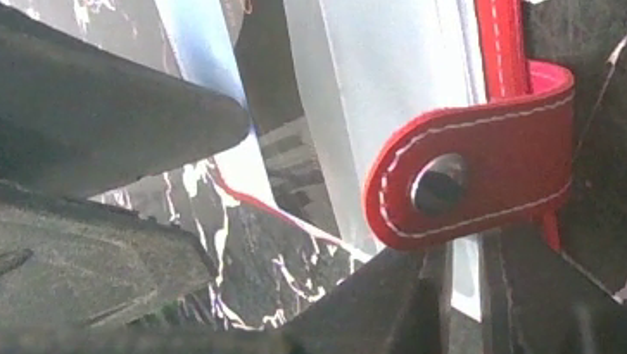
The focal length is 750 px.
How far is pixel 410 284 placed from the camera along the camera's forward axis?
0.310 ft

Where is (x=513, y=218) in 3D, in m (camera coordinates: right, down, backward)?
(0.032, 0.007, -0.116)

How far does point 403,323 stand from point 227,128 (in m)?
0.161

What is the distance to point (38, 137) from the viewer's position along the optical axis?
239 millimetres

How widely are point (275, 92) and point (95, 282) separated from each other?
0.211 feet

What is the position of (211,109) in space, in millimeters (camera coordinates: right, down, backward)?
(-29, -20, -233)

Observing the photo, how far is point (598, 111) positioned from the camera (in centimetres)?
12.1

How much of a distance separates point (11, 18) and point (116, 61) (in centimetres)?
3.0

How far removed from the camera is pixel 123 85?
23.0 centimetres

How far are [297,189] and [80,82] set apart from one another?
0.070 meters

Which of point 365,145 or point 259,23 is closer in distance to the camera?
point 365,145

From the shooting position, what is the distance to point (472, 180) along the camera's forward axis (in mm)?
108

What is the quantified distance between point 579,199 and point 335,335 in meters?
0.073

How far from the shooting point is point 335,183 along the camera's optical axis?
7.62 inches

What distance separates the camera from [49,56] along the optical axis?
227mm

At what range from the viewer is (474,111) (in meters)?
0.105

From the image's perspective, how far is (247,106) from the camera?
22.5cm

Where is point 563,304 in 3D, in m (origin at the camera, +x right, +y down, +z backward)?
(0.028, 0.015, -0.082)

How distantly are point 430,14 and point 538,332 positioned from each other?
0.261 feet
